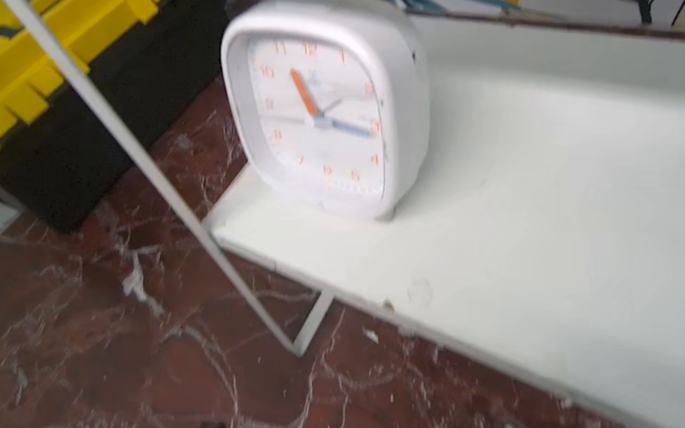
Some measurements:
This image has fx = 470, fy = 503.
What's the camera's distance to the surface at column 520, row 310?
The surface at column 520, row 310 sits about 192mm away.
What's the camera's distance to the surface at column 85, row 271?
The surface at column 85, row 271 sits about 502mm away.
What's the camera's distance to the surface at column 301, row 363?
The surface at column 301, row 363 sits about 382mm away.
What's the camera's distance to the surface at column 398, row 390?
The surface at column 398, row 390 sits about 350mm away.
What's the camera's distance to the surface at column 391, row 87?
The surface at column 391, row 87 sits about 176mm away.
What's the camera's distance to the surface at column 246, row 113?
The surface at column 246, row 113 sits about 233mm away.
